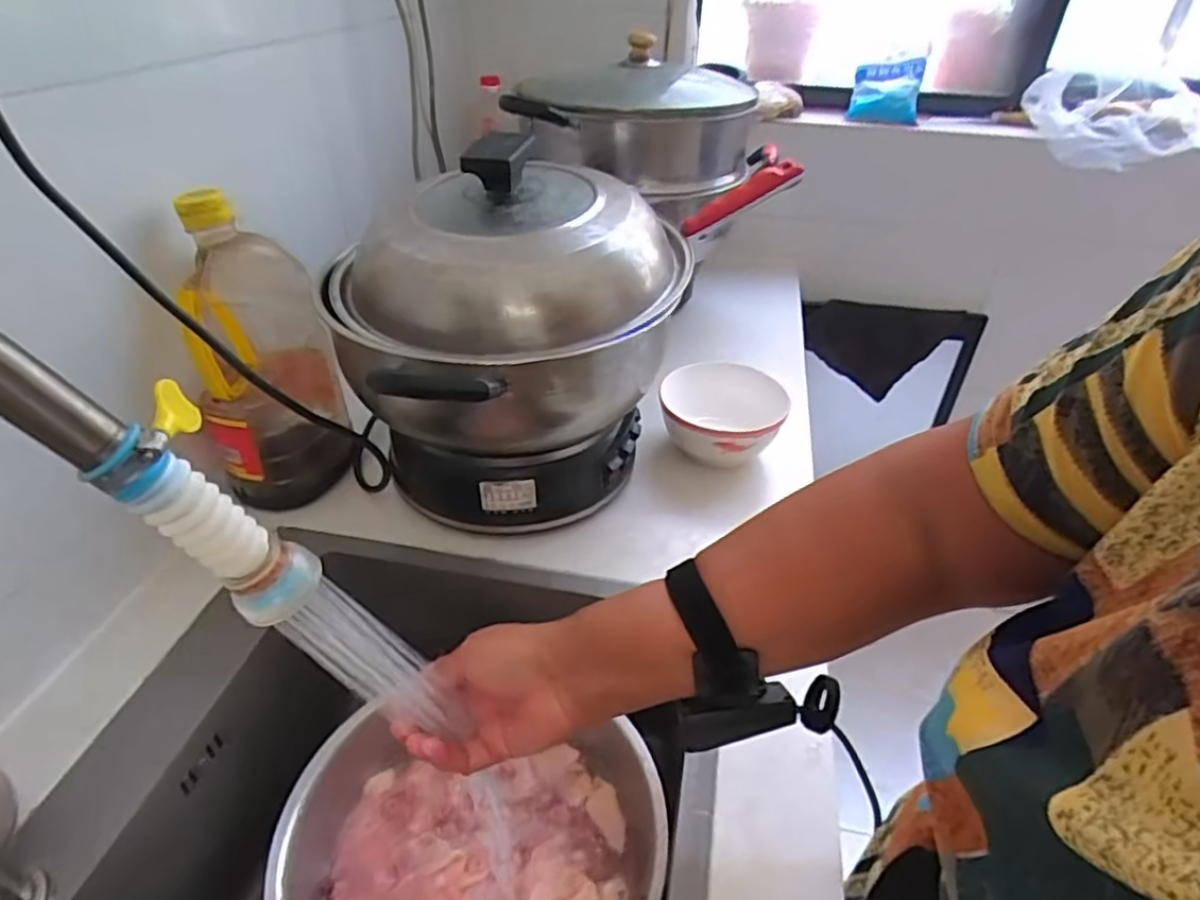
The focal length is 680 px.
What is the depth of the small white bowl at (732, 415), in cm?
72.8
